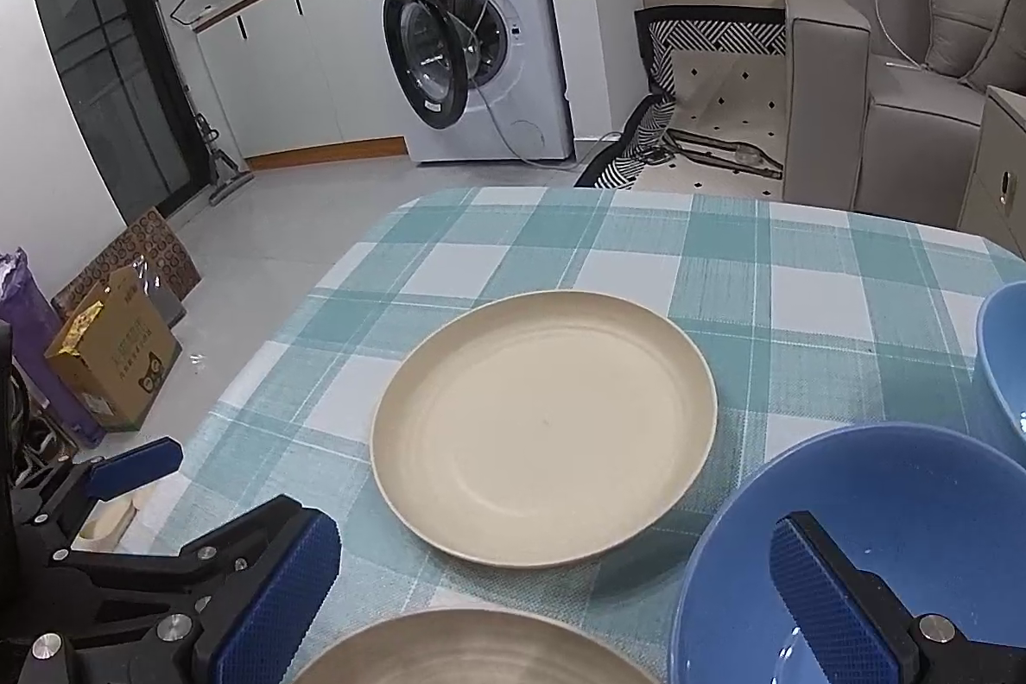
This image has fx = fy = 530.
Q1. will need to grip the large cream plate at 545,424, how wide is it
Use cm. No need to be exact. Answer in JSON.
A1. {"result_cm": 19}

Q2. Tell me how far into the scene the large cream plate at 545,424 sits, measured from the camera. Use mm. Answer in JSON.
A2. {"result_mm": 314}

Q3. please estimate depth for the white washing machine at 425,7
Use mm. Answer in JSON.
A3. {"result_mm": 1121}

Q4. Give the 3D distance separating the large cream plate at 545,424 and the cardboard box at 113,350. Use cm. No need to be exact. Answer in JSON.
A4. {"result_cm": 127}

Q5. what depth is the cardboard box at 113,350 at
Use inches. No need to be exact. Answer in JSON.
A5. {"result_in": 38}

